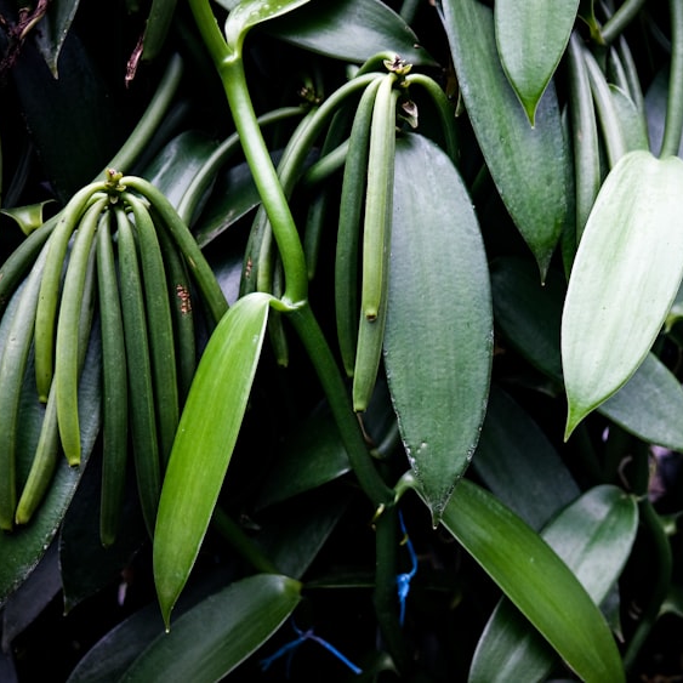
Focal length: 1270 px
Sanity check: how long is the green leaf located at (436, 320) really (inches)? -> The actual length of the green leaf located at (436, 320) is close to 7 in.
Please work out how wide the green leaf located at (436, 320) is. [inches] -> The width of the green leaf located at (436, 320) is 2 in.
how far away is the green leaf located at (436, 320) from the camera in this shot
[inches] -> From where the picture was taken, the green leaf located at (436, 320) is about 23 in away.
